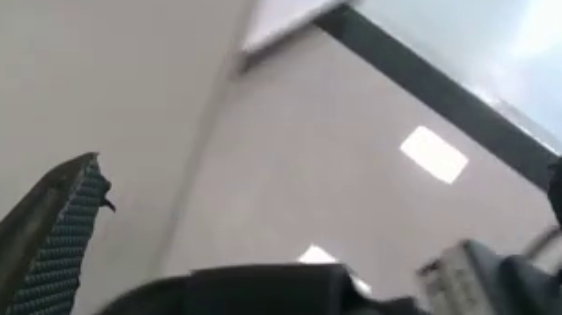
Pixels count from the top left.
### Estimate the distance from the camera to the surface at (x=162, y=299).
29.0 cm.

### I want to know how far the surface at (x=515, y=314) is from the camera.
18.7 cm.

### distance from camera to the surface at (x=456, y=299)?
18.7 cm.

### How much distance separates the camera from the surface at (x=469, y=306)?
18.2 cm.

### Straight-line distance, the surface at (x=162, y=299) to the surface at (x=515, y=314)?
17.0 cm.

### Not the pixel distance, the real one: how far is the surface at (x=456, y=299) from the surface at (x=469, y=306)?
0.6 cm.

